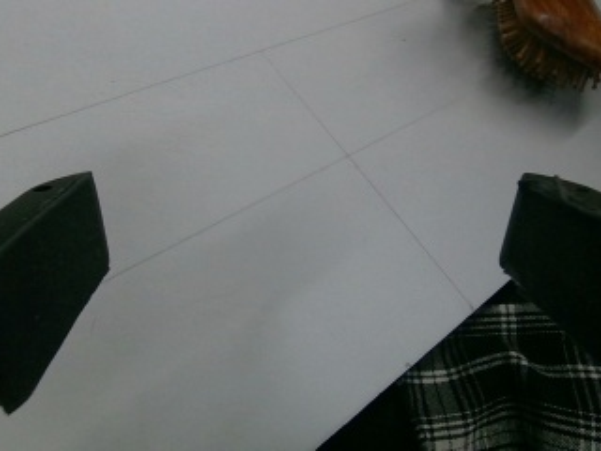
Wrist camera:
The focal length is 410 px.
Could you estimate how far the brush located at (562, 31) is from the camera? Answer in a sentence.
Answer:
The brush located at (562, 31) sits about 10.9in away.
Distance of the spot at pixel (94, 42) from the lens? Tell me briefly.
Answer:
Maybe 9.2in.
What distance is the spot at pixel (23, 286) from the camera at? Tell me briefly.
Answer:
Approximately 2.4in.
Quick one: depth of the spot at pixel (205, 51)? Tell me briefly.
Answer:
9.9in, roughly.
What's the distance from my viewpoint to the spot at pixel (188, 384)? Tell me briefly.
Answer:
Depth: 6.4in.
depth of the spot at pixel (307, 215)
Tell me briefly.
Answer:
Approximately 8.5in.
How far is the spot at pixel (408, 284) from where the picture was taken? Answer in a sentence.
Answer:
That's 8.3in.
